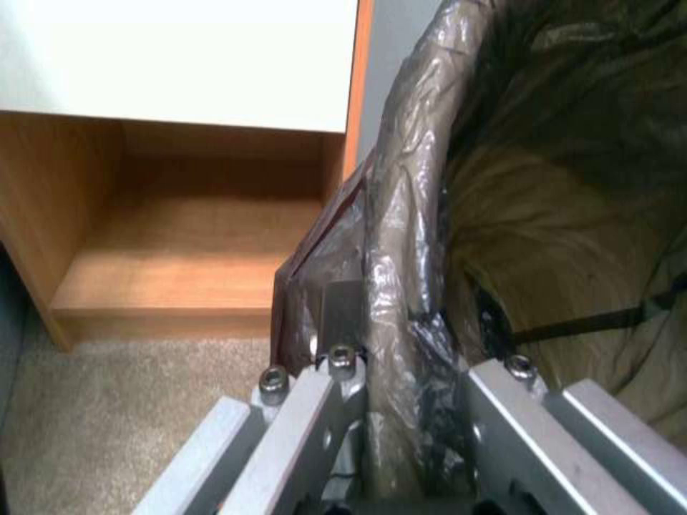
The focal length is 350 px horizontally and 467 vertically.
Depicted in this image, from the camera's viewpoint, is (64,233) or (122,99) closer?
(122,99)

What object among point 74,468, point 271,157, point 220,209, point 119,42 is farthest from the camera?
point 271,157

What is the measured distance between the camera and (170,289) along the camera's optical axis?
0.492 metres

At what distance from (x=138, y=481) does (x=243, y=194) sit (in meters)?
0.362

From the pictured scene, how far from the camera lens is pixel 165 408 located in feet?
1.537

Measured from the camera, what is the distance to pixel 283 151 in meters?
0.693

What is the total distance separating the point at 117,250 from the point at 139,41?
0.321 meters

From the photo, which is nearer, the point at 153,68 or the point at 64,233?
the point at 153,68

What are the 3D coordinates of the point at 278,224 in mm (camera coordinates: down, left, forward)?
(-43, 109, 592)

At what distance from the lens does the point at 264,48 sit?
0.289 meters

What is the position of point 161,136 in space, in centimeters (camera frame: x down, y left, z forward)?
(-17.1, 33.9, 64.7)

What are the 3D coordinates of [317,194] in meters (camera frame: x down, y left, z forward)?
(-0.090, 0.049, 0.651)

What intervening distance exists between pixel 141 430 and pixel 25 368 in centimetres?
18.2

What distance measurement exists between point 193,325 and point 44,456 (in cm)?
20.1

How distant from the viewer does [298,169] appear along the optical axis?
27.28 inches

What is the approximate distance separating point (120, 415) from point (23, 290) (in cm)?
21.7

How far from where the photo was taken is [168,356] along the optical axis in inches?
20.11

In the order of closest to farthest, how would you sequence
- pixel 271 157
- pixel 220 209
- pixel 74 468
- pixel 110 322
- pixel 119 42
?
pixel 119 42 < pixel 74 468 < pixel 110 322 < pixel 220 209 < pixel 271 157

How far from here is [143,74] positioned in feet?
0.960

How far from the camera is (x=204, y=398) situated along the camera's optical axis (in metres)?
0.484

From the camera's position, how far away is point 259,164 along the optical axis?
68.2 centimetres

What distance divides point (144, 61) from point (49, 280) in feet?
1.017

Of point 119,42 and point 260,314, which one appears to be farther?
point 260,314
